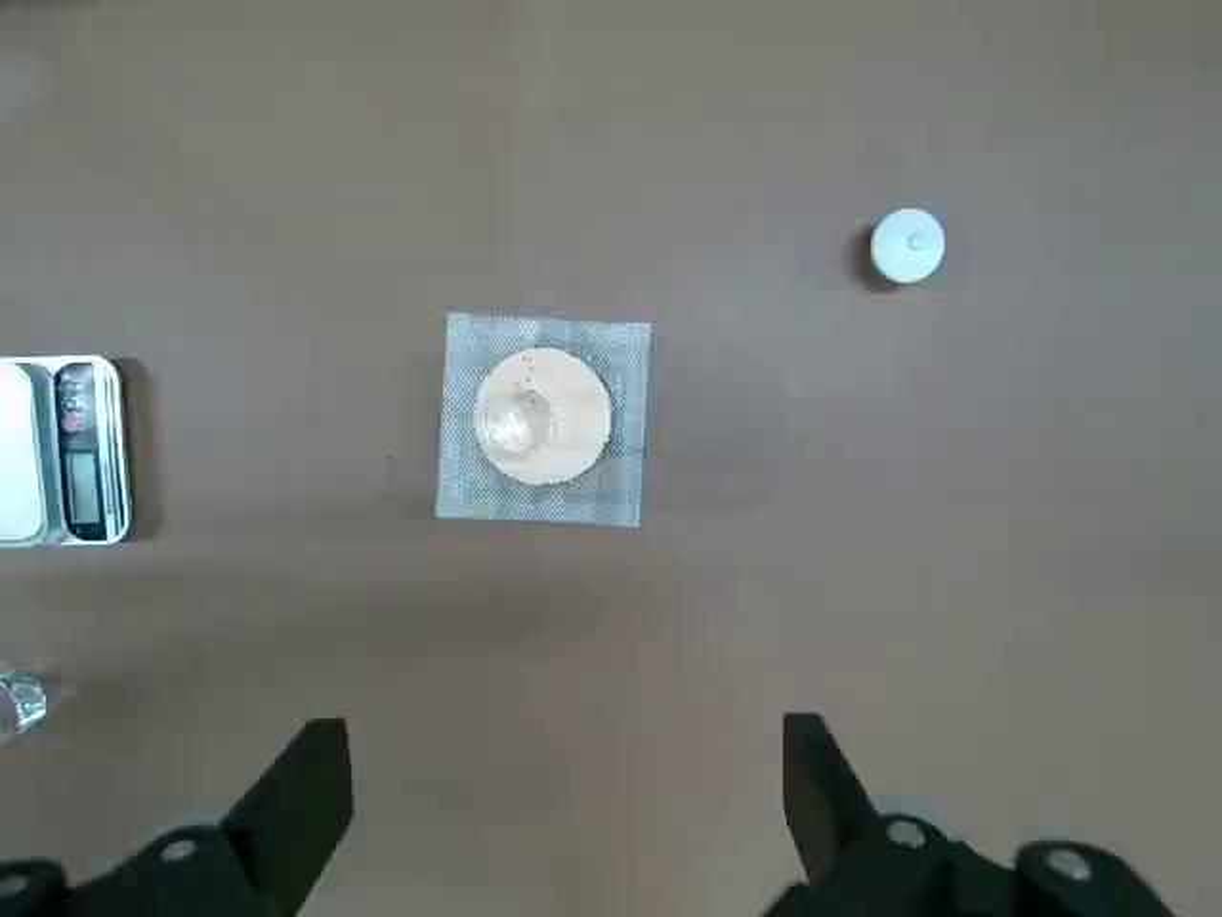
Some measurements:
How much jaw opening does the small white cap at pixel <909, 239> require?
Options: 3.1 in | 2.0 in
2.0 in
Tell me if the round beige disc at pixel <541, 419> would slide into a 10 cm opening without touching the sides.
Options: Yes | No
Yes
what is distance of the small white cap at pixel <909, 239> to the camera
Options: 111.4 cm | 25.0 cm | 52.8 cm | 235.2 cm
52.8 cm
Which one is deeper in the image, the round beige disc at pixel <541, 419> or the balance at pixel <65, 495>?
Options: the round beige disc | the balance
the balance
